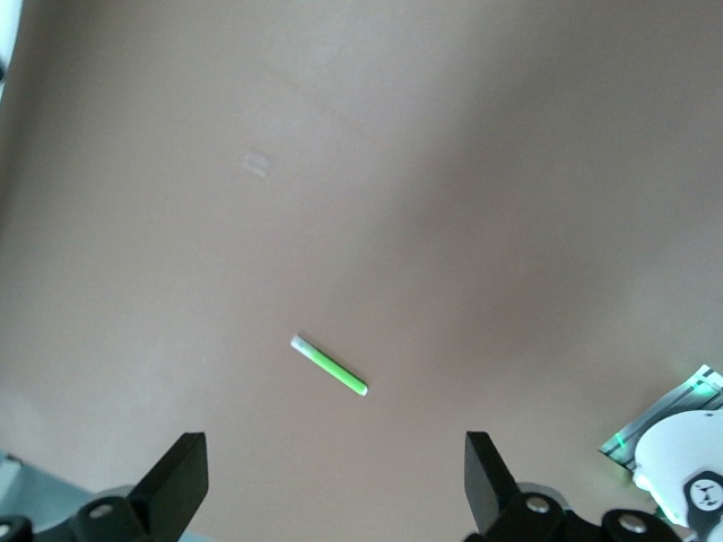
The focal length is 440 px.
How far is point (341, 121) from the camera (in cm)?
48.9
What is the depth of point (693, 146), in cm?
47.4
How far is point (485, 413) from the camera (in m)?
0.642
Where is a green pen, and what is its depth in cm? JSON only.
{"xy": [312, 352], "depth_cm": 61.4}
